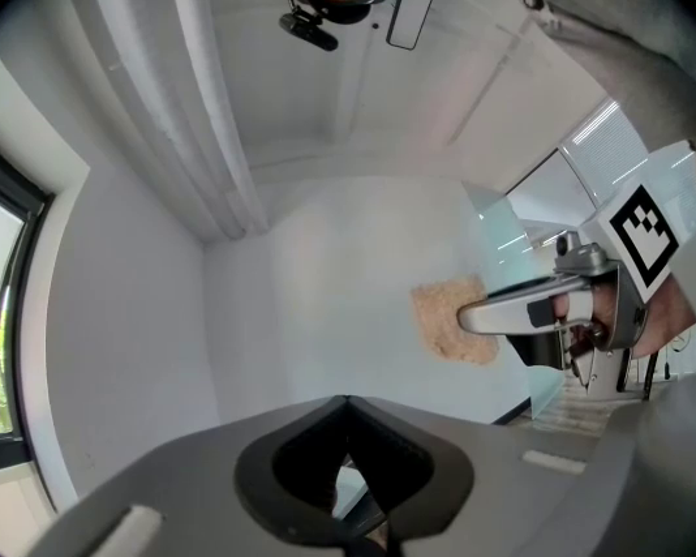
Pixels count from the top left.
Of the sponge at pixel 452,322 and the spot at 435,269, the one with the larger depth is the spot at 435,269.
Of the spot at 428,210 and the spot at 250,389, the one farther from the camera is the spot at 428,210.
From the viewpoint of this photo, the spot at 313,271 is 134.8 centimeters away.
